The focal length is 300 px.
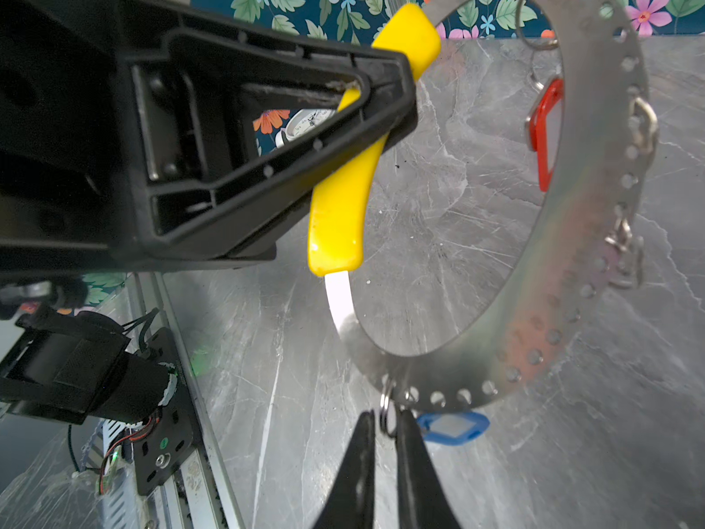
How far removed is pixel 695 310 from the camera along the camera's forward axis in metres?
0.194

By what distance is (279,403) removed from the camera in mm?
321

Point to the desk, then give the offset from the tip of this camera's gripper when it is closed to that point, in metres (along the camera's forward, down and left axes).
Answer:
(695, 389), offset (0.079, 0.031, -0.218)

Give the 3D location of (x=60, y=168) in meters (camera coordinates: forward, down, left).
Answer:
(0.076, -0.021, 0.067)

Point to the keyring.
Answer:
(568, 274)

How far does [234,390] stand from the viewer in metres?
0.358

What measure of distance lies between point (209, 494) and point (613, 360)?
14.43 inches

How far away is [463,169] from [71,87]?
14.80 inches

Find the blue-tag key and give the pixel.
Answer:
(451,426)

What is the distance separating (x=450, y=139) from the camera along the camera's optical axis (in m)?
0.420

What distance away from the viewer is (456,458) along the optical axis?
22.1 centimetres

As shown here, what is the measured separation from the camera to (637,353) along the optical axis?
198mm

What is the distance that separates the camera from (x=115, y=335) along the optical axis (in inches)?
13.35

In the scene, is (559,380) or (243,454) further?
(243,454)

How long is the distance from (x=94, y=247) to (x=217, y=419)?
32.2 centimetres

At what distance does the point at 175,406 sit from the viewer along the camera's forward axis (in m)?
0.371

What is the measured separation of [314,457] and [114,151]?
27.1 centimetres

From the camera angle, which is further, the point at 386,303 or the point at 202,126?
the point at 386,303

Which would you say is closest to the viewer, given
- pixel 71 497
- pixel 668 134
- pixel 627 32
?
pixel 627 32

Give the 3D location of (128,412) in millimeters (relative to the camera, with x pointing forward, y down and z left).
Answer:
(351, 147, 236)
